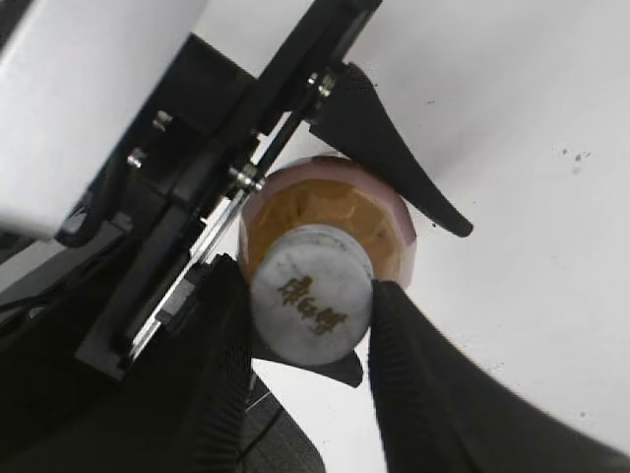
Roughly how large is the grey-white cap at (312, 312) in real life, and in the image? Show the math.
Actual span: about 3.3 cm
Opposite edges: (312, 225), (312, 365)
Span in pixels = 365 - 225 = 140 px
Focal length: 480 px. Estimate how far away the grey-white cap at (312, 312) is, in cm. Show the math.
Depth = focal length * actual span / span in pixels = 480 * 3.3 / 140 = 11.3 cm
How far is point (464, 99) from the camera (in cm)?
31.1
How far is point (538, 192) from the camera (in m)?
0.316
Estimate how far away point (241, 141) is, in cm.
13.9
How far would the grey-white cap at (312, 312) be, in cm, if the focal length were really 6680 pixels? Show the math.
Depth = focal length * actual span / span in pixels = 6680 * 3.3 / 140 = 157.5 cm
